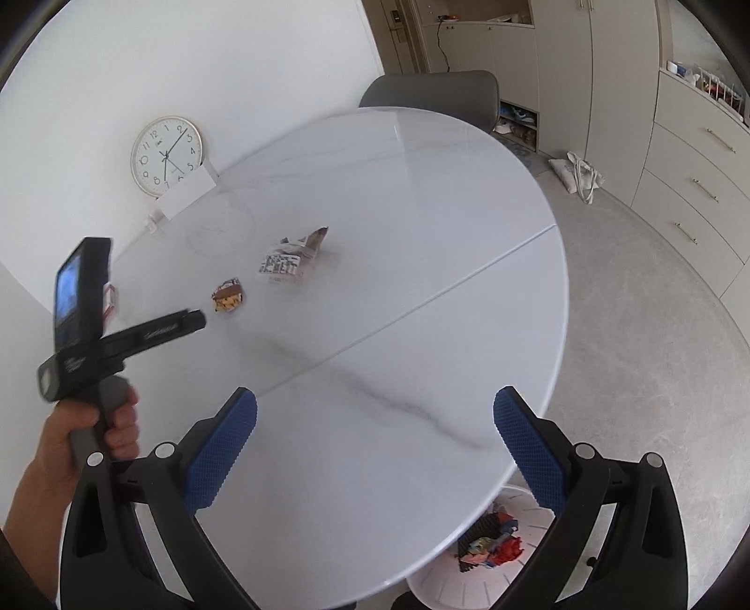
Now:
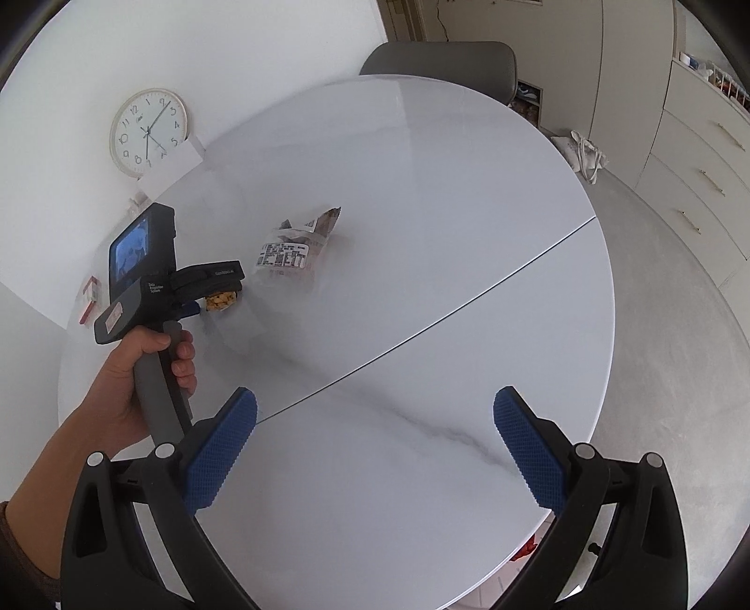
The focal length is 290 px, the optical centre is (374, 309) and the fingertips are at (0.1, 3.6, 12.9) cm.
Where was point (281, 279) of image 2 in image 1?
[278, 284]
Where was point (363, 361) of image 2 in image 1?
[342, 347]
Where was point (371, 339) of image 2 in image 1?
[352, 331]
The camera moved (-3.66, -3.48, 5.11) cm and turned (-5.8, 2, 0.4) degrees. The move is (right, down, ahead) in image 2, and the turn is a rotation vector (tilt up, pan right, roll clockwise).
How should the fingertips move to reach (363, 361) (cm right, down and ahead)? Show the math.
Same point in image 1: (342, 347)
Lens distortion: small
Without the rotation = (342, 347) rotated by (5.8, -2, -0.4) degrees = (332, 318)
Shift in y = 318 - 361 = -43 px
Pixels from centre = 318 - 309 = 9 px
Depth = (focal length × move down - pixels from centre × move ahead) / shift = (290 × (-3.48) - 9 × 5.11) / (-43) = (-1009.2 - 45.99) / (-43) = -1055.19 / (-43) = 24.5 cm
Right of the camera = (x - centre x) × depth / focal length = (363 - 374) × 24.5 / 290 = -0.9 cm
Down from the camera = (y - centre y) × depth / focal length = (361 - 309) × 24.5 / 290 = 4.4 cm
Offset = (right, down, depth) - fingertips = (-0.9, 4.4, 24.5) - (0.1, 3.6, 12.9) = (-1.0, 0.8, 11.6) cm
Would the fingertips close on that exact spot? no
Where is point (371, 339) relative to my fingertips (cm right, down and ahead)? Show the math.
Same point in image 1: (352, 331)
Lens distortion: small
Without the rotation = (352, 331) rotated by (5.8, -2, -0.4) degrees = (342, 302)
Shift in y = 302 - 339 = -37 px
Pixels from centre = 302 - 309 = -7 px
Depth = (focal length × move down - pixels from centre × move ahead) / shift = (290 × (-3.48) - (-7) × 5.11) / (-37) = (-1009.2 - (-35.77)) / (-37) = -973.43 / (-37) = 26.3 cm
Right of the camera = (x - centre x) × depth / focal length = (371 - 374) × 26.3 / 290 = -0.3 cm
Down from the camera = (y - centre y) × depth / focal length = (339 - 309) × 26.3 / 290 = 2.7 cm
Offset = (right, down, depth) - fingertips = (-0.3, 2.7, 26.3) - (0.1, 3.6, 12.9) = (-0.4, -0.9, 13.4) cm
Would the fingertips close on that exact spot? no
